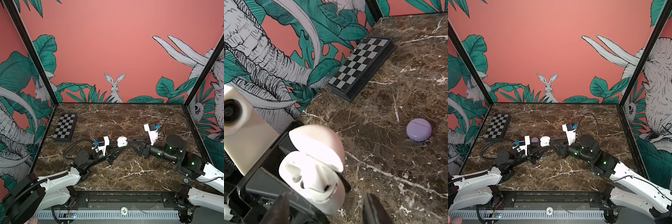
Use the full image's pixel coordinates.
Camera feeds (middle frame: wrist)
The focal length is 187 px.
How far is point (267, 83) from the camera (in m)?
0.698
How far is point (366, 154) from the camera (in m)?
0.463
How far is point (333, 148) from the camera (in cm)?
11.2
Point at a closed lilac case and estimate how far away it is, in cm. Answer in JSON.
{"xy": [419, 130], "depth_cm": 39.9}
